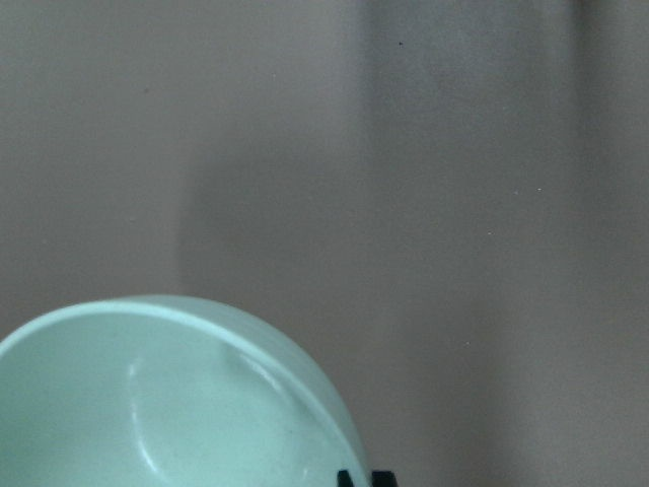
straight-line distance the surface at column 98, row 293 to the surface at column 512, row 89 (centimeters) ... 31.1
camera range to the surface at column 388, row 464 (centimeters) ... 29.1
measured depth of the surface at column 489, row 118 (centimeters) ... 28.1
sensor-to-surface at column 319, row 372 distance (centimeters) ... 20.8
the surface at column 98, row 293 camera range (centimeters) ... 34.1
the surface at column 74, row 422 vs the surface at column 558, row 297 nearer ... surface at column 74, row 422
